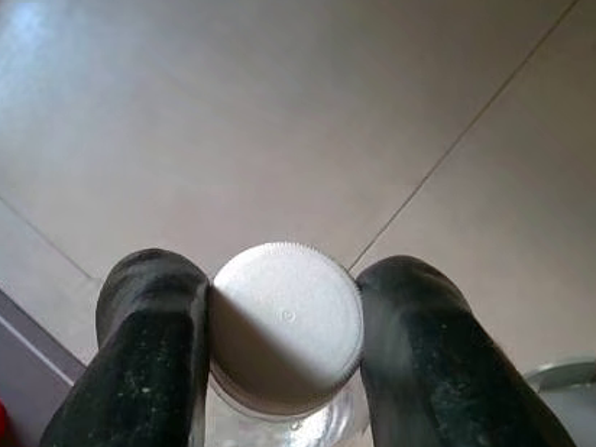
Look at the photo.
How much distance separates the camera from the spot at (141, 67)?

67.6 cm

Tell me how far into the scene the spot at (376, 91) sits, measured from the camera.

62.9 cm

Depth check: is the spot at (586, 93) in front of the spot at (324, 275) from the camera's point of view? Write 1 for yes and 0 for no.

0

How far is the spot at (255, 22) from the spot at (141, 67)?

14.3 cm

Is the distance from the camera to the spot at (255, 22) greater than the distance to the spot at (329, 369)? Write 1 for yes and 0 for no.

1

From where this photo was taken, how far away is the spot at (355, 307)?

9.3 cm

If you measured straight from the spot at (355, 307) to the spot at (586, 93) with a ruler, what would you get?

60.0 cm

